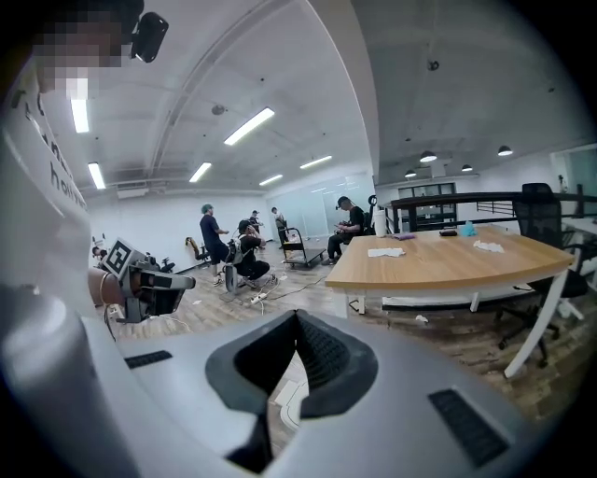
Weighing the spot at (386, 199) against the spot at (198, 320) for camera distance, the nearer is the spot at (198, 320).
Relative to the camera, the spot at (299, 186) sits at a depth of 6.08 m.
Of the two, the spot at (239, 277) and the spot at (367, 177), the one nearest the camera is the spot at (239, 277).
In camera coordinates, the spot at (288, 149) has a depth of 4.65 m.
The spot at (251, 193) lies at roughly 6.44 m from the camera.
